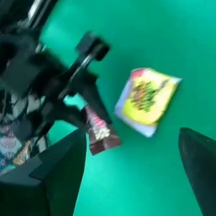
jaw tips to the packet @ (147,99) forward along the gripper's axis ... 161 mm
the held bar @ (100,133) side relative to gripper (left/right) ... left
remaining stroke from fingertips to the held bar @ (100,133) ... 138 mm
